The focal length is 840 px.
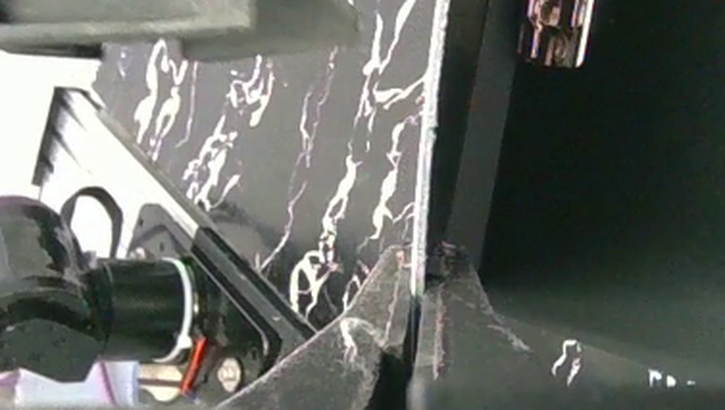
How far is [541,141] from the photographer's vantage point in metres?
0.332

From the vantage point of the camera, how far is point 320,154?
459 millimetres

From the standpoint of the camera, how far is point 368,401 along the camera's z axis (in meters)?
0.080

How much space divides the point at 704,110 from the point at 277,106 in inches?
11.06

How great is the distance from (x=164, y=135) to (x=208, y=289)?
0.459 feet

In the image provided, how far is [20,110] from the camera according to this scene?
0.770 m

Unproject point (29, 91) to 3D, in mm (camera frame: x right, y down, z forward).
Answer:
(-289, -101, 768)

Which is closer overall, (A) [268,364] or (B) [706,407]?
(B) [706,407]

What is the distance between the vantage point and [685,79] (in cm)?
28.2

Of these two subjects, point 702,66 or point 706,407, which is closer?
point 706,407

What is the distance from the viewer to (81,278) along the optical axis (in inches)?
19.22

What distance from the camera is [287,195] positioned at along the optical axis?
48.1cm

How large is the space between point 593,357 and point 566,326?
0.054ft

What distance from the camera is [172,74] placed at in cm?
61.9

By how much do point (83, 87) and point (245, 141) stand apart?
0.957 ft

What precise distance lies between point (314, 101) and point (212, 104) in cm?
11.9

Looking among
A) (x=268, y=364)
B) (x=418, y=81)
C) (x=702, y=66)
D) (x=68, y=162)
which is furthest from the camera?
(x=68, y=162)

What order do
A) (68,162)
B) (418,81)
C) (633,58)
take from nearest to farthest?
(633,58)
(418,81)
(68,162)

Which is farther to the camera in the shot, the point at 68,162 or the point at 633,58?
the point at 68,162

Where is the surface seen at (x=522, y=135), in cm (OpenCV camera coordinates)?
(6.7, -2.9, 34.1)

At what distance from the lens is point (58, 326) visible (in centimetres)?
46.1

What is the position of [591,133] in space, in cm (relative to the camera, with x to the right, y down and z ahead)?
(8.9, -2.7, 31.3)

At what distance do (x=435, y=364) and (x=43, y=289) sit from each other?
1.321 feet
